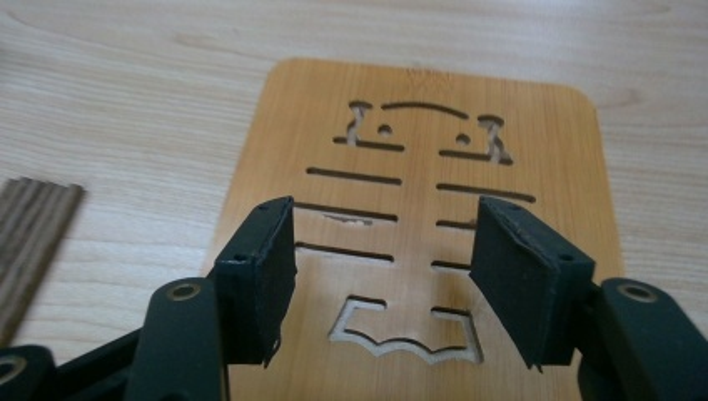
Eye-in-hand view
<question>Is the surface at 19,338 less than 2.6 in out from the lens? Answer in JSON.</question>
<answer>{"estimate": false}</answer>
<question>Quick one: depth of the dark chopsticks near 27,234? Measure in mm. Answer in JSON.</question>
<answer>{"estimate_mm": 128}</answer>
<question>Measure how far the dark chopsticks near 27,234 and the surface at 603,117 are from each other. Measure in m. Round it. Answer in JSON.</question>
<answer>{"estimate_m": 0.23}</answer>
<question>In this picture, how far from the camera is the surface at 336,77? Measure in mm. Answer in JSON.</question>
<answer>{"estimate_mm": 159}</answer>
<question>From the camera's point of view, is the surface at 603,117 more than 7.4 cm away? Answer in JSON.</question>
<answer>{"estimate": true}</answer>
